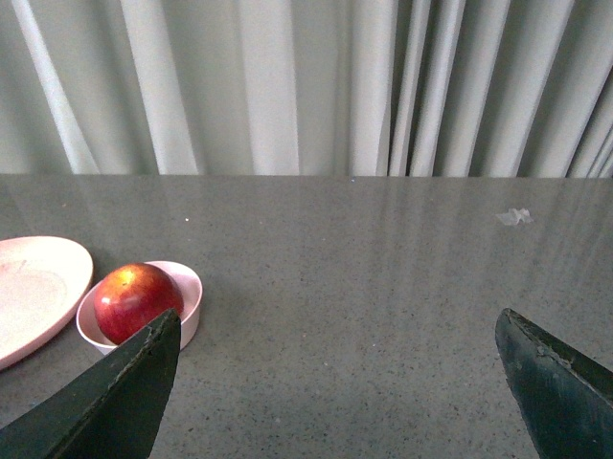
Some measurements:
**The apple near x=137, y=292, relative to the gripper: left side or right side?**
Left.

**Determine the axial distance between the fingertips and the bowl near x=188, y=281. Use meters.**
About 0.257m.

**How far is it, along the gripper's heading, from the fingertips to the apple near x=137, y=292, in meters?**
About 0.193m.

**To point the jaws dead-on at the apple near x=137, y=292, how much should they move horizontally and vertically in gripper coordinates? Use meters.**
Left 0.161m; down 0.146m.

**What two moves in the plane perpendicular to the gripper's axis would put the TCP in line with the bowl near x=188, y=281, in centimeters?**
Left 13.8cm; down 18.3cm.

